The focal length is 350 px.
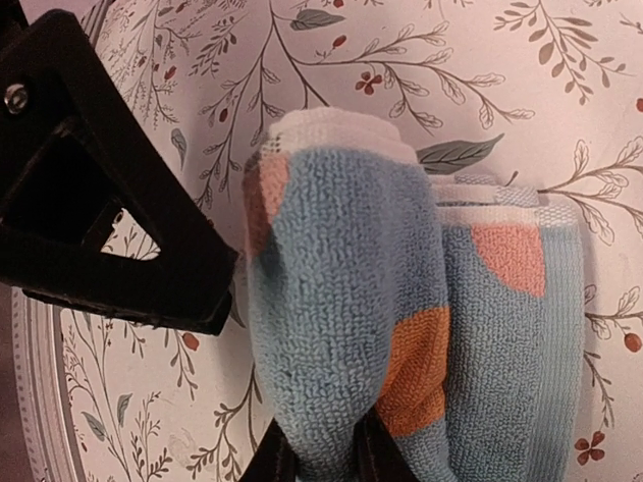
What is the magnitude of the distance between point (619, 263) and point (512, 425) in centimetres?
6.5

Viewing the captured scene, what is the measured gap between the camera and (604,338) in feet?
0.279

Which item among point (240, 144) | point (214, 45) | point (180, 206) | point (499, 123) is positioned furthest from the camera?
point (214, 45)

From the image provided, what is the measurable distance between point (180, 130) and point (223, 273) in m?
0.152

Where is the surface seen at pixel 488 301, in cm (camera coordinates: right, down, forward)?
(5.2, 1.9, 9.8)

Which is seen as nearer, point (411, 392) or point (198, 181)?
point (411, 392)

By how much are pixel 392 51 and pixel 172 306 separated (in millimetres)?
137

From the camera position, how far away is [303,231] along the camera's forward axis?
0.069 metres

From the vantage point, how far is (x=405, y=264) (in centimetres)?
8.0

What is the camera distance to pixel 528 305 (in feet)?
0.309

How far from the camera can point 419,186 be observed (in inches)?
3.32

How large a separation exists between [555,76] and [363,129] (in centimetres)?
9.7

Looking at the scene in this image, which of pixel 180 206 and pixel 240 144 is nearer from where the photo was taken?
pixel 180 206

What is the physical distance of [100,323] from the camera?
189 mm

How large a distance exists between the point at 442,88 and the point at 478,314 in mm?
88

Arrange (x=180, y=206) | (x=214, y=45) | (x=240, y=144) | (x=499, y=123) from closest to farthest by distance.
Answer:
(x=180, y=206) → (x=499, y=123) → (x=240, y=144) → (x=214, y=45)

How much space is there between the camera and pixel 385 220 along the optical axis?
7.4 cm

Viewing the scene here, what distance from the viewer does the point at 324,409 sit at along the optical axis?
66 millimetres

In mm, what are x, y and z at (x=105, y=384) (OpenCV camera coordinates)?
(-137, 92, 179)

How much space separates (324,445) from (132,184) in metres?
0.067

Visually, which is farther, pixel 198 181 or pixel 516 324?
pixel 198 181

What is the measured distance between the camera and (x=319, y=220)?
6.9 centimetres

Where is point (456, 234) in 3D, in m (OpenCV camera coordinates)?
(0.044, -0.002, 0.107)
